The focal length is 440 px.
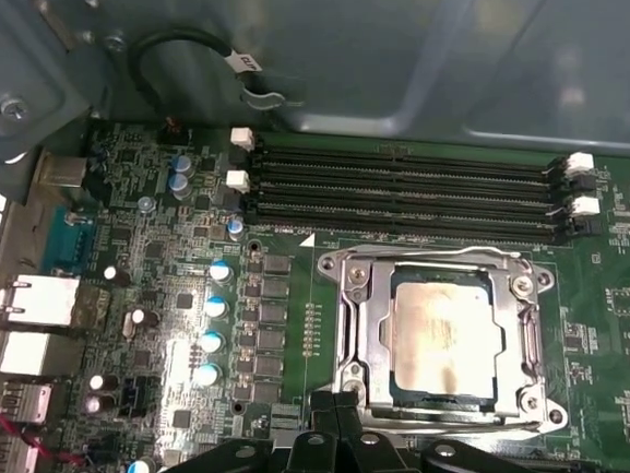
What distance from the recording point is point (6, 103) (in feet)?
0.404

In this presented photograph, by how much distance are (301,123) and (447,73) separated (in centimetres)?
6.9

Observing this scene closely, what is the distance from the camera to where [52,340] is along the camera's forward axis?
0.148 meters

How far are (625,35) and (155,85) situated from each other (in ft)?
0.554

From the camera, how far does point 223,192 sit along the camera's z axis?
0.635ft

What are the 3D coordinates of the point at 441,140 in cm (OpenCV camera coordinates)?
(6.0, -4.5, 20.6)

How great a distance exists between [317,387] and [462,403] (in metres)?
0.057

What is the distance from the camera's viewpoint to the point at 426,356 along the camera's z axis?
0.169 metres

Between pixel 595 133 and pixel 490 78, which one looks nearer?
pixel 490 78

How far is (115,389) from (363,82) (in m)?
0.155

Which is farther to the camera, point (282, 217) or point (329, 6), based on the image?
point (282, 217)

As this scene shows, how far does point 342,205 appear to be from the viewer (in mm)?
192

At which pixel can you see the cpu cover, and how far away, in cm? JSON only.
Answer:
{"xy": [438, 262], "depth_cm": 18.4}

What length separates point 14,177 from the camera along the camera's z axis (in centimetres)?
15.3

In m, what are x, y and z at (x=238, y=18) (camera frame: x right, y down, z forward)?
(-0.026, -0.074, 0.147)

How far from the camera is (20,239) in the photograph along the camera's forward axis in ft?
0.511

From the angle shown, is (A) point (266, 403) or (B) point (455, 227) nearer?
(A) point (266, 403)

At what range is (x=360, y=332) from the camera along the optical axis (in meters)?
0.173
